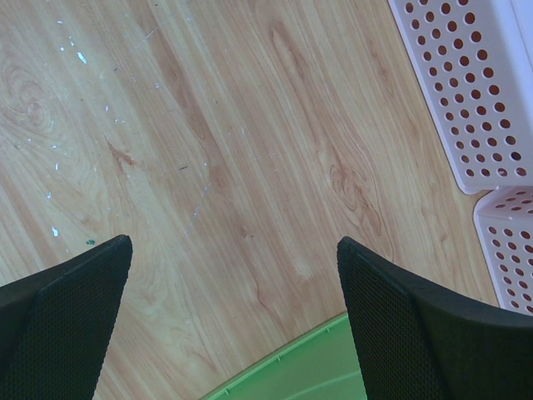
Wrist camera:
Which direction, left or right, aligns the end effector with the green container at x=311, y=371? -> right
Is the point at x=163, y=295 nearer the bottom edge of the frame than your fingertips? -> Yes.
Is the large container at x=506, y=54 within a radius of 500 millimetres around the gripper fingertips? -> Yes.
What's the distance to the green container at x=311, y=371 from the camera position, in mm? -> 295
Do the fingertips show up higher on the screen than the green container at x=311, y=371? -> Yes.
